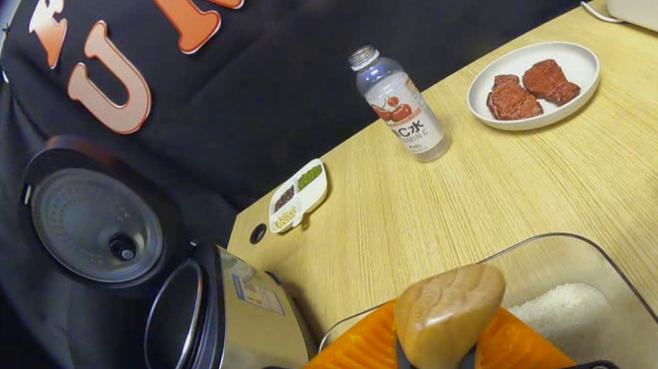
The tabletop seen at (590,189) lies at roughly 8.8 in from the camera.
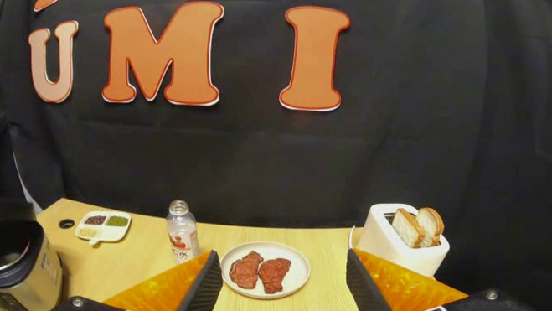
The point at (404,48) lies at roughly 23.7 in from the camera.
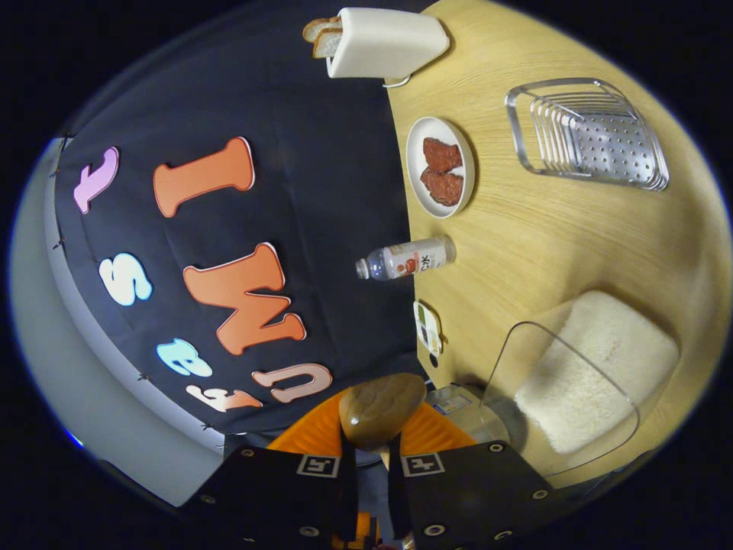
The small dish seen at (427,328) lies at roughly 26.8 in from the camera.
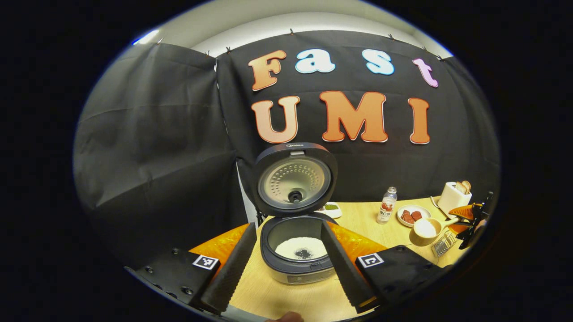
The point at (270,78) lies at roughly 30.7 in from the camera.
